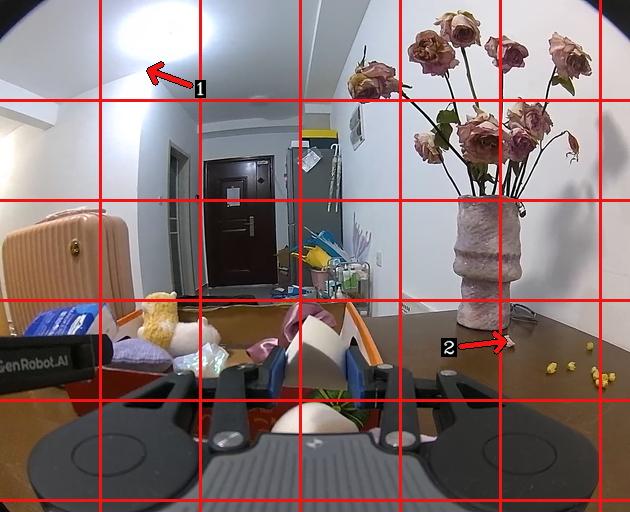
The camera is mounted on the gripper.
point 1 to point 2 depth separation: 1638 mm
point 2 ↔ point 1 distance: 3431 mm
